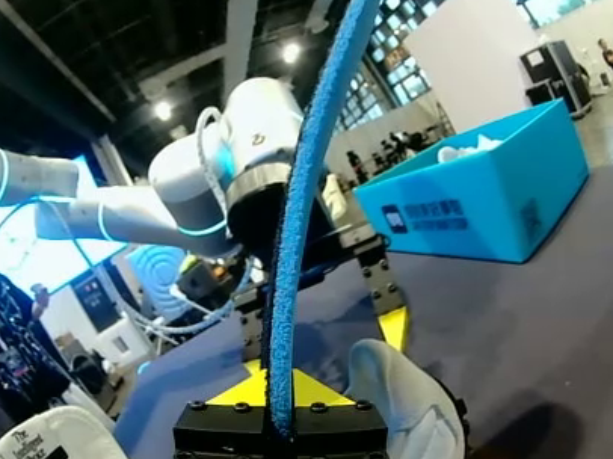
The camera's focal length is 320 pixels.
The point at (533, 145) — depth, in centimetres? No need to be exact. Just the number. 33
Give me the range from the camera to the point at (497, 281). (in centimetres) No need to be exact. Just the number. 32
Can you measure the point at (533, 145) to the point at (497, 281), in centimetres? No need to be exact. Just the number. 19
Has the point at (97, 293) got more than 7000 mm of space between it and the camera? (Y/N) N
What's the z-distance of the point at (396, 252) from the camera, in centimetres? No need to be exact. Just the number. 60
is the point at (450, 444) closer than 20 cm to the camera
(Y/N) Y
